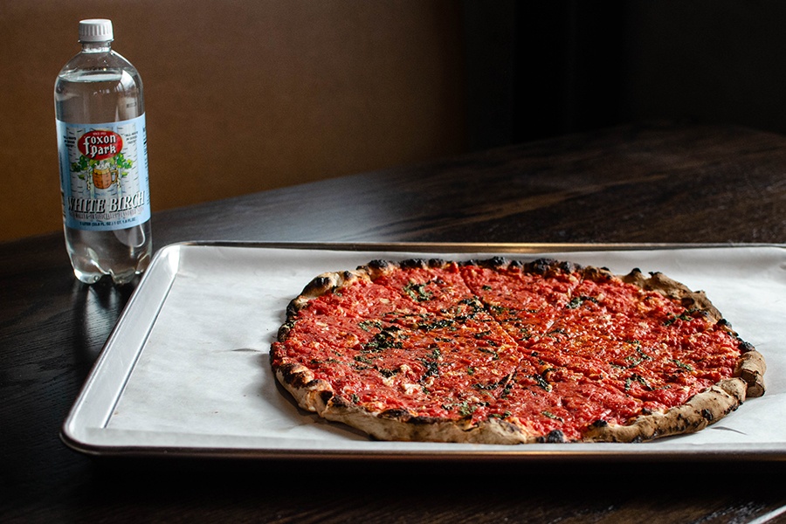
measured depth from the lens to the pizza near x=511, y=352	118.0 cm.
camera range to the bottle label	124.4 cm.
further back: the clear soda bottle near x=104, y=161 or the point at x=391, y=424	The clear soda bottle near x=104, y=161.
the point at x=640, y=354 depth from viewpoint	118.1 cm.
